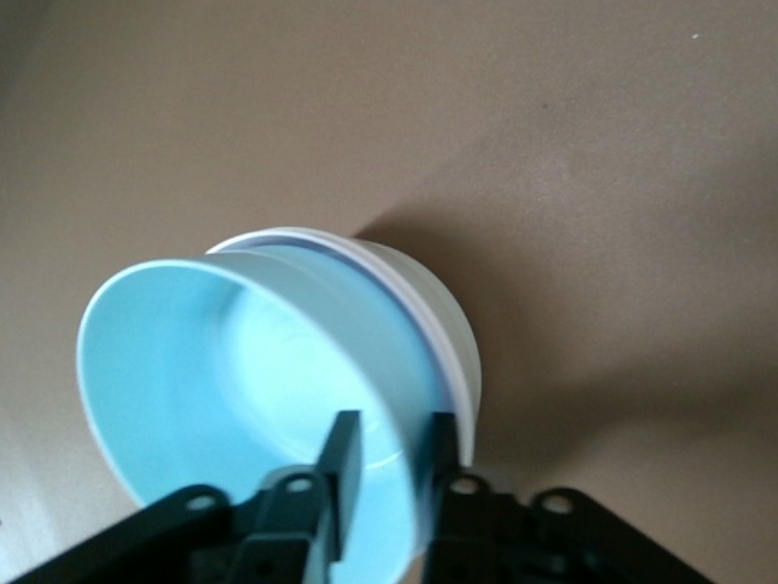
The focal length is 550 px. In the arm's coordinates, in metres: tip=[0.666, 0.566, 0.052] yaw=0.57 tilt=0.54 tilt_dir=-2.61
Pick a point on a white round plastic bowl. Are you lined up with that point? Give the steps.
White round plastic bowl: at (455, 328)
Spot straight below the gripper: (480, 388)
Gap right in the picture ≈ 0.001 m
Gap up in the picture ≈ 0.028 m
Picture right, in the arm's axes = (cos(yaw), sin(yaw)) = (cos(0.57), sin(0.57)) = (0.842, 0.540)
Picture up, in the arm's axes = (-sin(yaw), cos(yaw)) = (-0.540, 0.842)
Move = gap right · picture right + gap up · picture up = 0.001 · (0.842, 0.540) + 0.028 · (-0.540, 0.842) = (-0.014, 0.024) m
Goal = tip + move = (0.666, 0.566) + (-0.014, 0.024) = (0.652, 0.590) m
Distance to move = √((-0.014)² + 0.024²) = 0.028 m
Lined up (within 0.02 m)? 0.028 ≥ 0.02, so no
